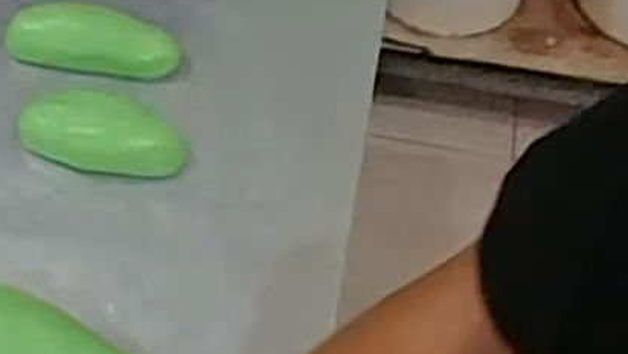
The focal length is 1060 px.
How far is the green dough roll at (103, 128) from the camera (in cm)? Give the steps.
Endpoints: (19, 117), (190, 151)
True size ≈ 10.5 cm
Size in the image = √((190 − 19)² + (151 − 117)²) = 174 px
Depth = focal length × true size / size in the image = 1060 × 10.5 / 174 = 64.0 cm
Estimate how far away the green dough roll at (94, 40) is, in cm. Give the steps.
Endpoints: (6, 28), (182, 50)
True size ≈ 11.5 cm
Size in the image = √((182 − 6)² + (50 − 28)²) = 177 px
Depth = focal length × true size / size in the image = 1060 × 11.5 / 177 = 68.9 cm
